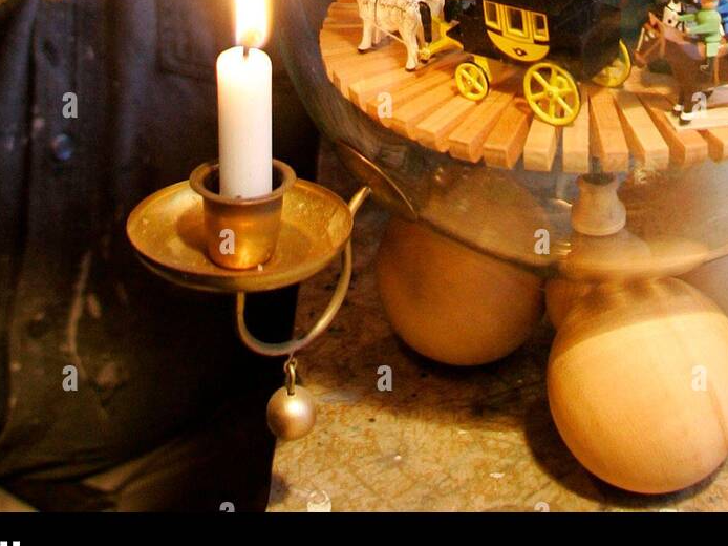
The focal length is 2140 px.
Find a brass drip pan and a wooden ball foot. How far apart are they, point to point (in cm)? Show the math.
Brass drip pan: pixel (187, 238), depth ≈ 63.6 cm
Wooden ball foot: pixel (648, 384), depth ≈ 63.3 cm
Offset across the image ≈ 14.4 cm
Depth offset = 63.6 − 63.3 = 0.3 cm
Distance = √(offset across the image² + depth offset²) = √(14.4² + 0.3²) = 14.4 cm
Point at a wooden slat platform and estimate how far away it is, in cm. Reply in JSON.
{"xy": [603, 109], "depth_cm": 57.9}
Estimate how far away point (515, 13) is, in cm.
57.9
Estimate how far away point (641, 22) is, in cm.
57.8
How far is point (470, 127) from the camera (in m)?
0.588
